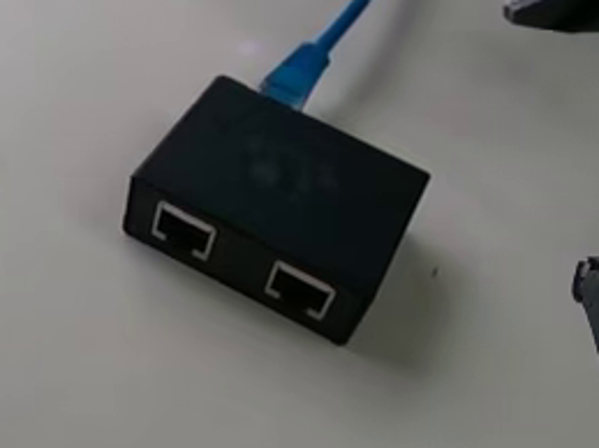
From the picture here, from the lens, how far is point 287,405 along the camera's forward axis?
19.5cm

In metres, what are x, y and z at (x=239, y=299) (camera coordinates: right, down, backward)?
(-0.015, 0.018, -0.213)

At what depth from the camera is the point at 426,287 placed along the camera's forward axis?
22.7cm

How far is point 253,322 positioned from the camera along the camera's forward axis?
0.213m

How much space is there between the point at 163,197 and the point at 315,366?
5.1cm

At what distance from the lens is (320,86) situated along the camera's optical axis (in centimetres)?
26.3

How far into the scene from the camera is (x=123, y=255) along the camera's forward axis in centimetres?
21.3

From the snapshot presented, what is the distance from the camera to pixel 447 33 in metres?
0.290

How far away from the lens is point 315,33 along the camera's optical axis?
27.5 cm

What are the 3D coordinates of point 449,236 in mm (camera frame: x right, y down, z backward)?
(38, 3, -241)

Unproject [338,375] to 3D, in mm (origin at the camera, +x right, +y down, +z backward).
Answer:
(8, 34, -204)

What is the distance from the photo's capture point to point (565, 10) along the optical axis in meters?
0.234

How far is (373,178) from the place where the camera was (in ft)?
0.714
